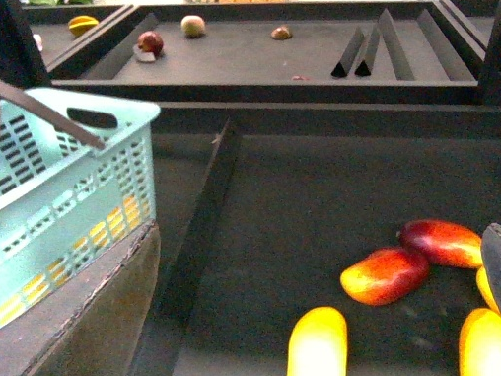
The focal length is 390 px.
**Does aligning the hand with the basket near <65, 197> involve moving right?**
no

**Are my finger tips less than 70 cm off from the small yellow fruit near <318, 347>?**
yes

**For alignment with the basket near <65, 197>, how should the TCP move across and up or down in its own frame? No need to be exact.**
24 cm left / 17 cm down

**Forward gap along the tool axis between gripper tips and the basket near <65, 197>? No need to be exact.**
~24 cm

